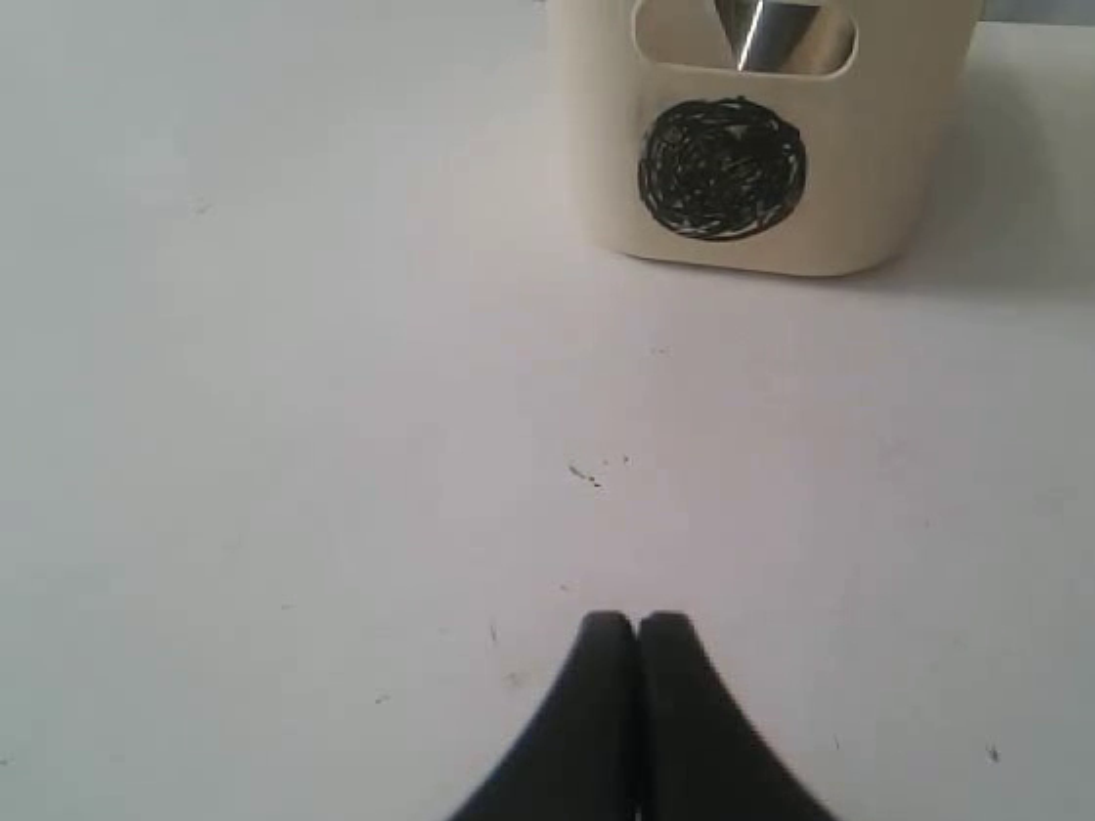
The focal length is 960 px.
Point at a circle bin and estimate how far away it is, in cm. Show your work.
Pixel: (728, 151)
Opposite edges: (569, 137), (939, 137)
Span in the image = 939 − 569 = 370 px
Physical span ≈ 14.8 cm
Distance = focal length × physical span ÷ span in the image = 960 × 14.8 ÷ 370 = 38.4 cm
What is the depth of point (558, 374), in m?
0.38
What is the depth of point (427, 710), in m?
0.26
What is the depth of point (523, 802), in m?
0.08
